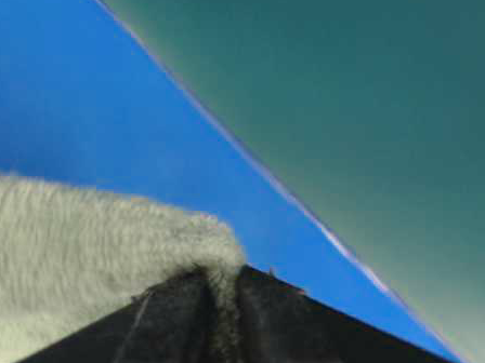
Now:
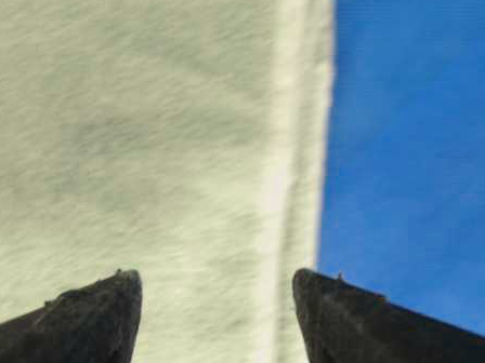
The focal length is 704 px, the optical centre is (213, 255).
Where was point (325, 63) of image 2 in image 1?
hidden
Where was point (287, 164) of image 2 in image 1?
out of view
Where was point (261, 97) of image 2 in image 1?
hidden
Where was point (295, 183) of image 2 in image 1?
out of view
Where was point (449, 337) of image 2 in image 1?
on the gripper
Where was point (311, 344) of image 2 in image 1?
on the gripper
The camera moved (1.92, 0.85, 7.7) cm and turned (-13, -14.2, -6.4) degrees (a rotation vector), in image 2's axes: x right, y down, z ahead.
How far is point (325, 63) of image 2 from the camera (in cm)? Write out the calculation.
Same point in image 1: hidden, so can't triangulate
Depth ≈ 25.1 cm
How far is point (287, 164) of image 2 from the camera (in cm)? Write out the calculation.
Same point in image 1: out of view, so can't triangulate
Depth ≈ 25.4 cm
